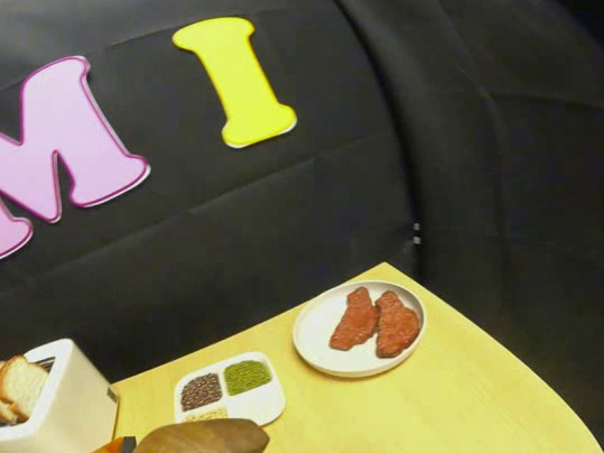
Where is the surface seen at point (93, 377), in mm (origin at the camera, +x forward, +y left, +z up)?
(442, 311, -268)

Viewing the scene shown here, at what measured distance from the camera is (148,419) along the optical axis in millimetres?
444

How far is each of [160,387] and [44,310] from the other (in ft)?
0.940

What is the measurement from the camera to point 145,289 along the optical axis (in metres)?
0.631

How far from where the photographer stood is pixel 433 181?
2.831 ft

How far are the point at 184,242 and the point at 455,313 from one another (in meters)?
0.509

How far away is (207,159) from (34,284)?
42.8cm

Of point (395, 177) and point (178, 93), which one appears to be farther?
point (395, 177)

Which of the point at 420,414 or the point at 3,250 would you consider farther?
the point at 3,250

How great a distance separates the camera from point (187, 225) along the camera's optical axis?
658 millimetres

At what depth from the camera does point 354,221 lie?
0.876 metres

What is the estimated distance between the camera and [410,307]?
21.21 inches

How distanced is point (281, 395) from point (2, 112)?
0.695 metres

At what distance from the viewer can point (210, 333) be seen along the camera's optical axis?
72.4cm

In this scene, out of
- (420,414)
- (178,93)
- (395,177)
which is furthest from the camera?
(395,177)

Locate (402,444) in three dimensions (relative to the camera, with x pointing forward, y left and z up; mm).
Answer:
(339, -148, -264)

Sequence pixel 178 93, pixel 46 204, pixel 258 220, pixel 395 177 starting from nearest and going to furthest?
pixel 46 204, pixel 178 93, pixel 258 220, pixel 395 177

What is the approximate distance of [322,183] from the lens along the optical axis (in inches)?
31.77

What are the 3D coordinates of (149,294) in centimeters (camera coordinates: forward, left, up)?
(63.8, 29.2, -14.9)

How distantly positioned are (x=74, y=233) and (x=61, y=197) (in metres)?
0.080

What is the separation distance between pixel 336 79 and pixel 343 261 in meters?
0.490

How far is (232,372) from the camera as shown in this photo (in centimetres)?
50.8

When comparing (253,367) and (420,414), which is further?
(253,367)
